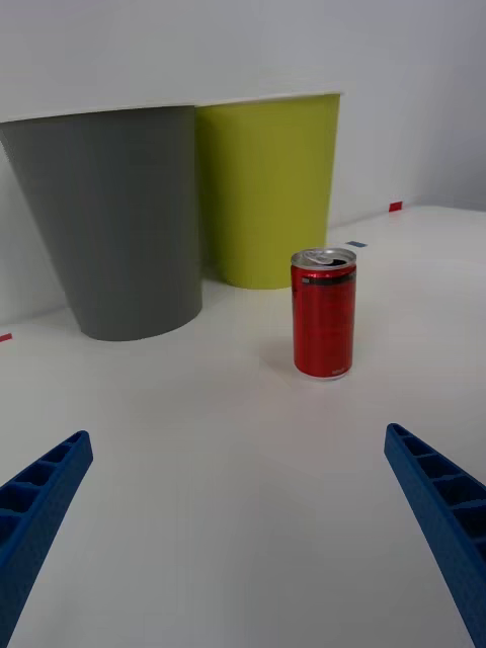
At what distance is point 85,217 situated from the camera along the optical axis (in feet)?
1.219

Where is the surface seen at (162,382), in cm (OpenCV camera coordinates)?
(-7.3, 5.1, 36.5)

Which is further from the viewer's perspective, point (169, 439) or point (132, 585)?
point (169, 439)

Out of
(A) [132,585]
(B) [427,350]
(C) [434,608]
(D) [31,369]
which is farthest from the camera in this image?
(D) [31,369]

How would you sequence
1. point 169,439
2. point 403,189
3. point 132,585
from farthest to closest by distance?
point 403,189 > point 169,439 > point 132,585

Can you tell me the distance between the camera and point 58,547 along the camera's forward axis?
223 mm

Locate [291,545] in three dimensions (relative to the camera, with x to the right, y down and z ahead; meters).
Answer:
(0.027, 0.118, 0.213)

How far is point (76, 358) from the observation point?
16.47 inches

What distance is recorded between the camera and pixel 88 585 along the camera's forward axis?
0.202 metres

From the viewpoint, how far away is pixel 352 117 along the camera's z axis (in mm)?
717

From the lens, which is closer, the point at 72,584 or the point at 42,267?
the point at 72,584

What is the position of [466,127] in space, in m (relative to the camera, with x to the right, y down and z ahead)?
(0.505, -0.448, 0.886)

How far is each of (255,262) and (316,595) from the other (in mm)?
400

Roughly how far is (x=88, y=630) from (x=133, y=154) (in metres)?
0.340

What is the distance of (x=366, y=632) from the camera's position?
0.173 m

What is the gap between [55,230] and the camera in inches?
15.26

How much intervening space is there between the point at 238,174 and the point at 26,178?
225mm

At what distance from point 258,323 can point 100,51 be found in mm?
383

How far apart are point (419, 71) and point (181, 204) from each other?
0.643 m

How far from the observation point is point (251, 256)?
523 mm

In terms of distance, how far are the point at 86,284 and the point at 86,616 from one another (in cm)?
30.4

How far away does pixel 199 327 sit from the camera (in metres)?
0.458

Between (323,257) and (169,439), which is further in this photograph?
(323,257)
